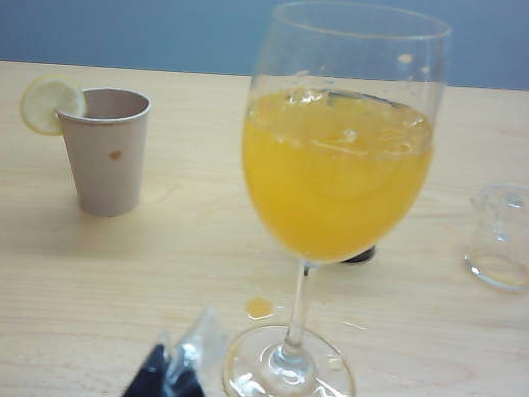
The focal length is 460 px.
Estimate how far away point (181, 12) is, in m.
0.729
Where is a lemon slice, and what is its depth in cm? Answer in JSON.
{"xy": [48, 105], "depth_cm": 35.1}
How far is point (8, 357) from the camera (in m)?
0.272
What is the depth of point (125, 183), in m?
0.388
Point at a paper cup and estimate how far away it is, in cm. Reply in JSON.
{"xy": [109, 149], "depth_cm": 36.2}
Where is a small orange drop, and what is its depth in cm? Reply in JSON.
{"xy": [258, 309], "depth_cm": 31.6}
